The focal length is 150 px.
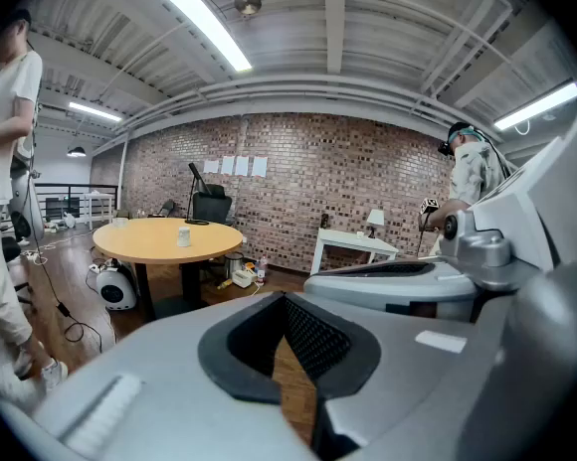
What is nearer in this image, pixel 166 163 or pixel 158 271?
pixel 158 271

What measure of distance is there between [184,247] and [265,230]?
156.6 centimetres

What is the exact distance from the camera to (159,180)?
2519 mm

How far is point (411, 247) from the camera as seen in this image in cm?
186.1

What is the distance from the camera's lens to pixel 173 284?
1434mm

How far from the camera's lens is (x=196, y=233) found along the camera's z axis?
91.7 centimetres

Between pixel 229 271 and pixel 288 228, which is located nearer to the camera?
pixel 229 271

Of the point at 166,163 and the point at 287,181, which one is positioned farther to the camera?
the point at 166,163

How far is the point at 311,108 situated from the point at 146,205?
13.176ft

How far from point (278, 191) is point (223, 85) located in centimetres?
178.8

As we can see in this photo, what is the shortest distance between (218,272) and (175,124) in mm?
3190

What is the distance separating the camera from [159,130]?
237.0 cm

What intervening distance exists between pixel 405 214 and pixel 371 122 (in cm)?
139.6

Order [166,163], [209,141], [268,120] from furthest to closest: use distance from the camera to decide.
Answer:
[166,163] → [209,141] → [268,120]

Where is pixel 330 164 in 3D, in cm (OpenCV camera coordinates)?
(58.5, -90.1, 190.7)

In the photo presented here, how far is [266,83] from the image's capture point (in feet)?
5.035

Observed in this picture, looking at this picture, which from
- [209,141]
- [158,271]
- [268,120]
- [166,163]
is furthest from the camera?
[166,163]

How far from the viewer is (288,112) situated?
6.193ft

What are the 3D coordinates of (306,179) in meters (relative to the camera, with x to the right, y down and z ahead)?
(0.258, -0.707, 1.991)

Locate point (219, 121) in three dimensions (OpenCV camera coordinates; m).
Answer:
(-1.204, -1.901, 2.097)

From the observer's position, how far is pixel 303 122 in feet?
6.151

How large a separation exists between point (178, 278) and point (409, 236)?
3.139 metres

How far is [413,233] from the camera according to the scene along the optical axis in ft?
6.004
